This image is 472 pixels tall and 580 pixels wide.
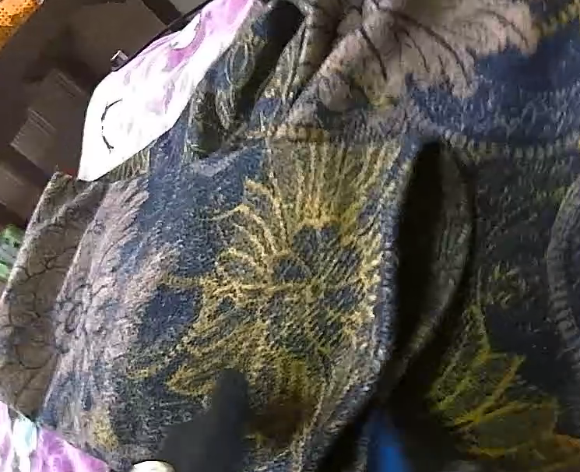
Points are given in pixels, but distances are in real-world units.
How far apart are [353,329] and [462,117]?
5.9 centimetres

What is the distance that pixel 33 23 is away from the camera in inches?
50.29

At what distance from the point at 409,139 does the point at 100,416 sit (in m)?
0.14

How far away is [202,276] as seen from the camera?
0.15m

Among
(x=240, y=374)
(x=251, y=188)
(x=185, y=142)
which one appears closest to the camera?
(x=240, y=374)

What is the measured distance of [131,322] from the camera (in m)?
0.16

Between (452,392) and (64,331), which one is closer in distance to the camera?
(452,392)

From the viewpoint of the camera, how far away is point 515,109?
0.332ft

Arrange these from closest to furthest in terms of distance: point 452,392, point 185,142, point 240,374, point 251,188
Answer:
point 452,392, point 240,374, point 251,188, point 185,142

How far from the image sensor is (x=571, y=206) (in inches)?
3.40

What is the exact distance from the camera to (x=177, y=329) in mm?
148

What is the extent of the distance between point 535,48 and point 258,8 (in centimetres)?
11.8

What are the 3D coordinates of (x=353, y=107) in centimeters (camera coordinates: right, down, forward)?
(1.9, -3.8, 13.7)

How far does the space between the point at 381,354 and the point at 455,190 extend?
4.2 centimetres

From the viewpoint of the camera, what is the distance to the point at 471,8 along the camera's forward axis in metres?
0.12

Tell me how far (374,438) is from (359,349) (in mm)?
21

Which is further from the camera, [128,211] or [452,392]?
[128,211]

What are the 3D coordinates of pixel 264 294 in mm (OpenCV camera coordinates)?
(-7, 16, 134)

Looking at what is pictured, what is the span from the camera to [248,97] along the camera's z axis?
180 mm

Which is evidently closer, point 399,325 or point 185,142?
point 399,325

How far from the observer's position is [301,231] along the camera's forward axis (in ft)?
0.44

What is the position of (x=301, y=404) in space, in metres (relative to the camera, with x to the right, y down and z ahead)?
(0.003, 0.042, 0.115)

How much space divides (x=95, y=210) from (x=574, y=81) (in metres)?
0.24
